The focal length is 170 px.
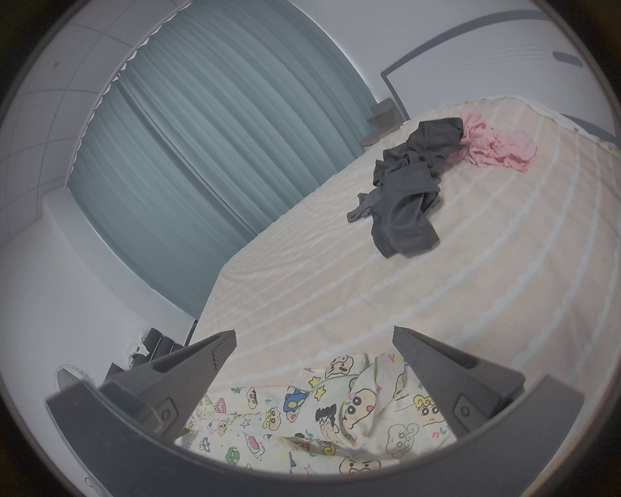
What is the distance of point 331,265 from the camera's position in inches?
17.84

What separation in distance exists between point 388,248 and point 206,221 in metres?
1.661

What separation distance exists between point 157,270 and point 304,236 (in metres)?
2.090

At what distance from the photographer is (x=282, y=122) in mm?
1180

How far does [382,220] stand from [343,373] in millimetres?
288

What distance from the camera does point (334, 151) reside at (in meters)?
1.366

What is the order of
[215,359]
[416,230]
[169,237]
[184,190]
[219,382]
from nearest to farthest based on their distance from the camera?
1. [215,359]
2. [416,230]
3. [219,382]
4. [184,190]
5. [169,237]

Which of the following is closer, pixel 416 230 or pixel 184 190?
pixel 416 230

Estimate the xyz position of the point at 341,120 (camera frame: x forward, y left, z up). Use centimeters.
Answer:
(125.1, -27.5, 113.0)

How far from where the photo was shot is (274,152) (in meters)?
1.291

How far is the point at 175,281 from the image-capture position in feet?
5.693

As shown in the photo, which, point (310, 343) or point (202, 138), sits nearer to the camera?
point (310, 343)

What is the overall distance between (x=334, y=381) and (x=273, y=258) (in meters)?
0.606

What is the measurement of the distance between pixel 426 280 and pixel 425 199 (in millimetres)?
172

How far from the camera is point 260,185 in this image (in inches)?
55.25

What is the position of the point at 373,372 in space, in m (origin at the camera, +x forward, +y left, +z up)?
(0.166, -0.077, -0.150)

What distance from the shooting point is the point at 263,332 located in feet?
1.398

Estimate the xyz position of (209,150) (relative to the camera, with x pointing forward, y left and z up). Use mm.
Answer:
(1176, 862, 835)

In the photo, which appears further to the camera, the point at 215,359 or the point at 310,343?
the point at 310,343

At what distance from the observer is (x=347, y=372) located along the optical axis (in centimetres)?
20.1

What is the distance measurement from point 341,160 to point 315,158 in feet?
0.797

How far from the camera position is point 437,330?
185 mm

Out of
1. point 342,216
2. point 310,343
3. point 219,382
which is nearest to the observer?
point 310,343
